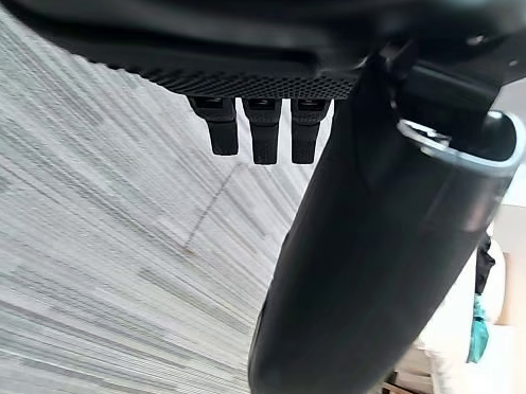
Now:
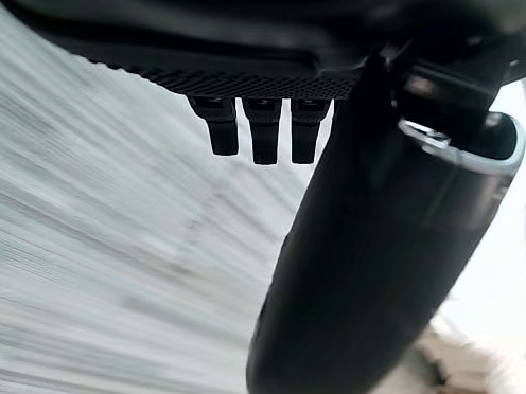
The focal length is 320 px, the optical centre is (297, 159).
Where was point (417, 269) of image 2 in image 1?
on the gripper
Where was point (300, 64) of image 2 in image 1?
on the gripper
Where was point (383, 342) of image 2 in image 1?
on the gripper
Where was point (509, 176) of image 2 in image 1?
on the gripper
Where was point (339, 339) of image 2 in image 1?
on the gripper
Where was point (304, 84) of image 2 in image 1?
on the gripper
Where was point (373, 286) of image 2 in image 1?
on the gripper
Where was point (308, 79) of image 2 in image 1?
on the gripper
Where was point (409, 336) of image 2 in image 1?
on the gripper
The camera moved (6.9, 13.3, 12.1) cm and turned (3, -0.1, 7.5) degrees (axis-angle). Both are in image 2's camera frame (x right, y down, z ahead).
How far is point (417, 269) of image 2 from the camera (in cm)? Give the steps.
In image 1: it moves with the camera, so can't triangulate
Depth ≈ 5.9 cm
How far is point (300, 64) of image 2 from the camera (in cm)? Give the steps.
In image 1: it moves with the camera, so can't triangulate
Depth ≈ 6.1 cm
